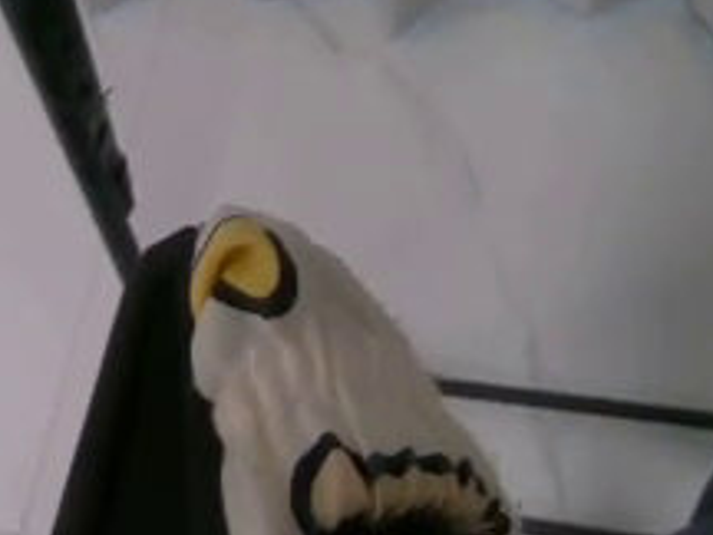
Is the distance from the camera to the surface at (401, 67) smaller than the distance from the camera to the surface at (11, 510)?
no
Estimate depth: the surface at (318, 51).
4.8 feet
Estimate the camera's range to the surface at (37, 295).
4.3 feet
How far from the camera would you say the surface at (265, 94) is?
4.7 feet
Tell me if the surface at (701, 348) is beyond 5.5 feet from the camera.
no
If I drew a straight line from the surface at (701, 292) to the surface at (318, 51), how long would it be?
1.8 feet
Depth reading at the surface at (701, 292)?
4.3 feet
